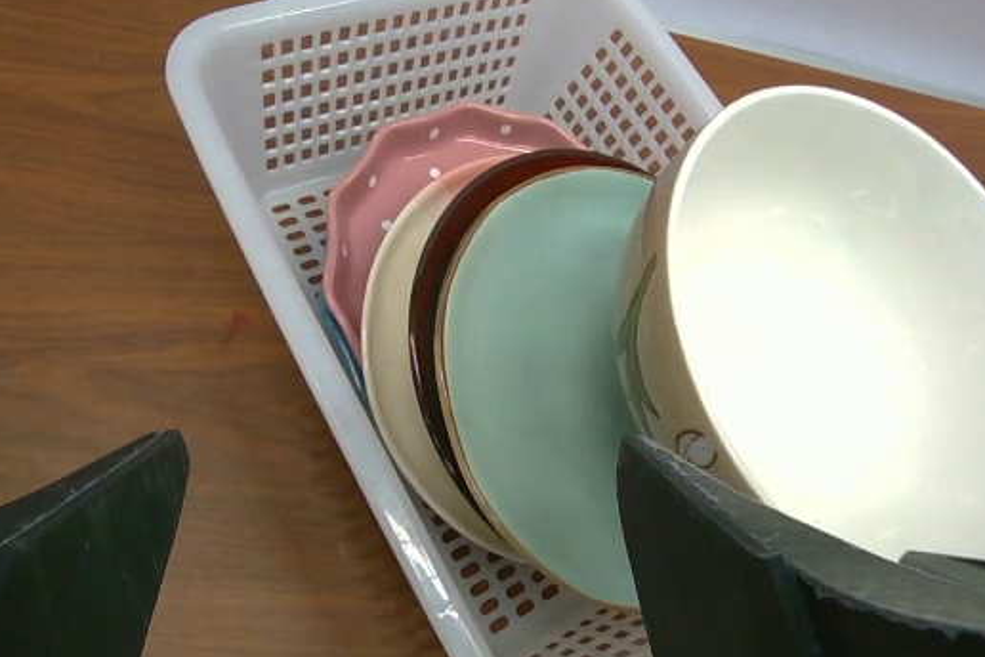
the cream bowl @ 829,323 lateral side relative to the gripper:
right
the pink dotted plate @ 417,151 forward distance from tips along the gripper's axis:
25.9 centimeters
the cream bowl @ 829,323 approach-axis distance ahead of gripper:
11.7 centimeters
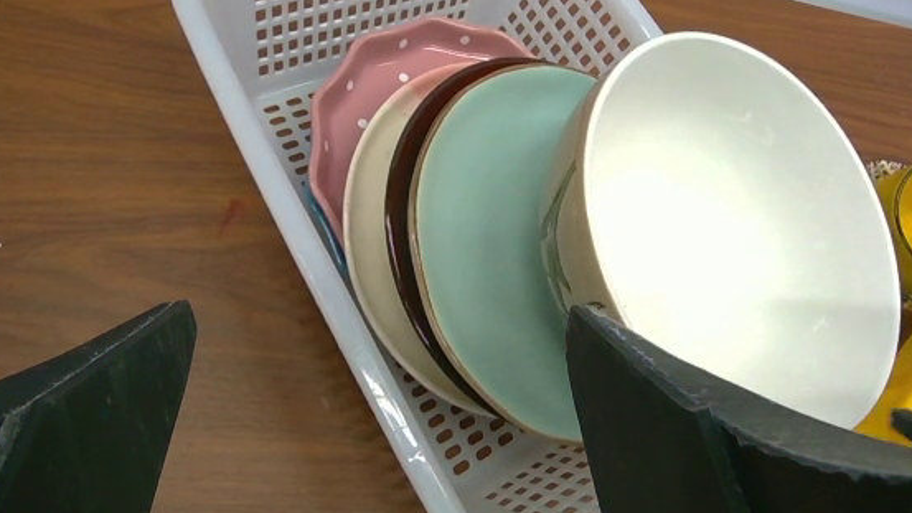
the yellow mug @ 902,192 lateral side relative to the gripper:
right
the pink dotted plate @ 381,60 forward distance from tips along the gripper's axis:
25.5 centimeters
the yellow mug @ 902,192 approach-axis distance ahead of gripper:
20.0 centimeters
